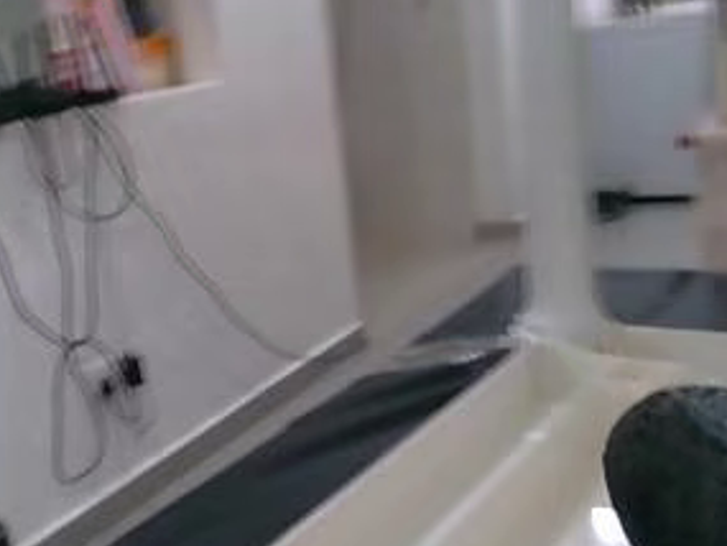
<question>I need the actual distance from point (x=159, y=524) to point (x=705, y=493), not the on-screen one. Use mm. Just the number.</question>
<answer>461</answer>
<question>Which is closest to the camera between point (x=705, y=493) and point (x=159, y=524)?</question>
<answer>point (x=705, y=493)</answer>
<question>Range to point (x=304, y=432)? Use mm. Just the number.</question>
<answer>622</answer>
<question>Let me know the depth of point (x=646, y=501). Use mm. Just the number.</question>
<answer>99</answer>
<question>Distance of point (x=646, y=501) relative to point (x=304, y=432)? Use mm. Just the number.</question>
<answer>532</answer>
